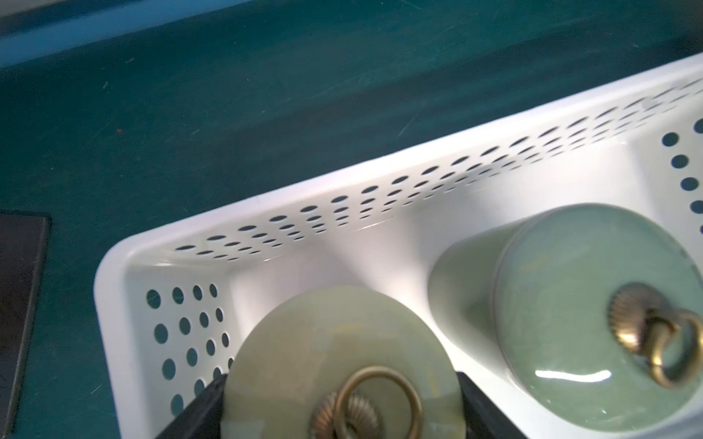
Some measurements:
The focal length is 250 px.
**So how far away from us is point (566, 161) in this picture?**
approx. 17.7 cm

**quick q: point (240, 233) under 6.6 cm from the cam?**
no

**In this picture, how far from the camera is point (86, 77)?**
approx. 19.7 cm

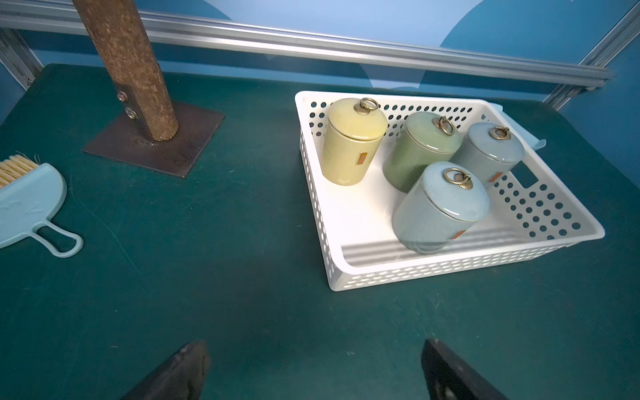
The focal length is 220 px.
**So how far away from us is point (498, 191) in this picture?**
approx. 36.1 cm

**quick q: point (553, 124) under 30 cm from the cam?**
no

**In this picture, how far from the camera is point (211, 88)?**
approx. 41.1 cm

